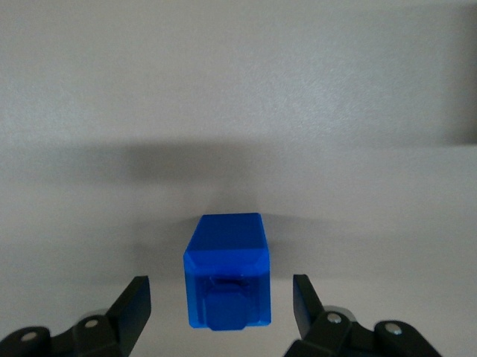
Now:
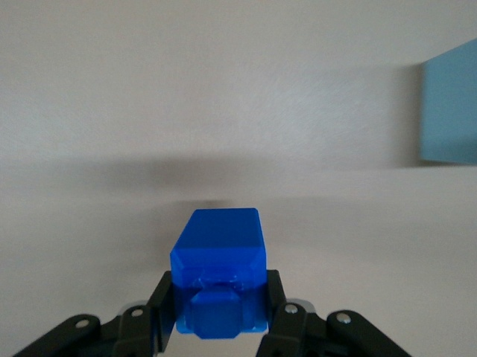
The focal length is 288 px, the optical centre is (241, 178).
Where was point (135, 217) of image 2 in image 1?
[107, 209]
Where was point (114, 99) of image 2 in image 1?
[72, 49]
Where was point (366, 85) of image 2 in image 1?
[416, 31]
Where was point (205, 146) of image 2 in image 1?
[198, 116]
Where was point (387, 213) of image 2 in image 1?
[435, 204]
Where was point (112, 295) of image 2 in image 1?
[81, 308]
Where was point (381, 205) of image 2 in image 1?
[428, 194]
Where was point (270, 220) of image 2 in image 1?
[284, 213]
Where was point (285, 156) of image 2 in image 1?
[305, 129]
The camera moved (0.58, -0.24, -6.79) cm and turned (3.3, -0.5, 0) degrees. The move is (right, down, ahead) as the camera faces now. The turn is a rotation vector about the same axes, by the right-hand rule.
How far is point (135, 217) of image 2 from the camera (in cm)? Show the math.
Match in image 1: (107, 209)
Lens distortion: small
With the camera's turn undone = (107, 209) rotated by (-3.3, 0.5, 0) degrees = (109, 226)
Parallax in x = 109 - 135 = -26 px
Pixels from centre = 109 - 241 = -132 px
Depth = (focal length · move right - pixels from centre · move ahead) / parallax = (288 · 0.58 - (-132) · (-6.79)) / (-26) = (167.04 - 896.28) / (-26) = -729.24 / (-26) = 28.0 cm
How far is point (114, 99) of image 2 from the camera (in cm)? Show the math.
Match in image 1: (72, 49)
Lens distortion: small
With the camera's turn undone = (72, 49) rotated by (-3.3, 0.5, 0) degrees = (79, 69)
Parallax in x = 79 - 114 = -35 px
Pixels from centre = 79 - 241 = -162 px
Depth = (focal length · move right - pixels from centre · move ahead) / parallax = (288 · 0.58 - (-162) · (-6.79)) / (-35) = (167.04 - 1099.98) / (-35) = -932.94 / (-35) = 26.7 cm
